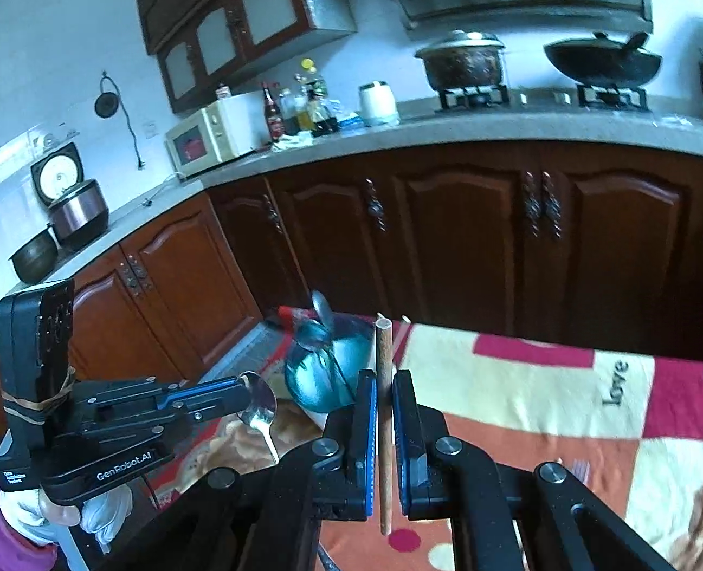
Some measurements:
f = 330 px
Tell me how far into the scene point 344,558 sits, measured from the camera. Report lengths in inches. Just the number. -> 10.5
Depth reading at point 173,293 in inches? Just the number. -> 46.7
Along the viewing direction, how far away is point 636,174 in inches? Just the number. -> 17.8
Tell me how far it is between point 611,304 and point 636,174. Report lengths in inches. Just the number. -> 12.8
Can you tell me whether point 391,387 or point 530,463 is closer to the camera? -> point 391,387
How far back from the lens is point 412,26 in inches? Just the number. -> 36.5
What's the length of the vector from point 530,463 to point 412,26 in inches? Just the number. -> 51.3
